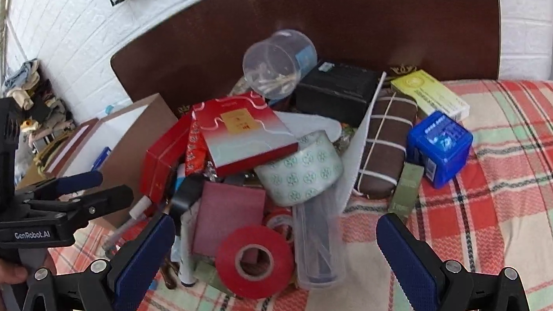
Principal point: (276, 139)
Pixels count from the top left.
Camera-frame coordinates of the plastic cup (x right, y down, z forward), in centimetres?
(0.0, -11.5, 33.0)

